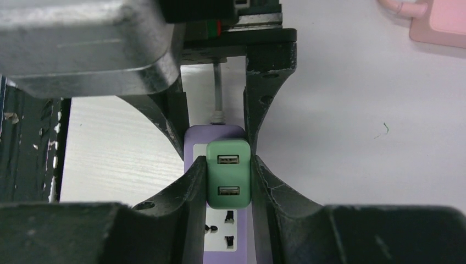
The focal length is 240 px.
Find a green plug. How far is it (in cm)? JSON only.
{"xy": [228, 151], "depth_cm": 13.4}
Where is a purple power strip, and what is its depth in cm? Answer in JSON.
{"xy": [201, 134], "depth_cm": 18.0}
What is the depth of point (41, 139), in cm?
23.4
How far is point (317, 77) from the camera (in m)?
0.22
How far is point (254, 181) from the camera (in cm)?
11.2
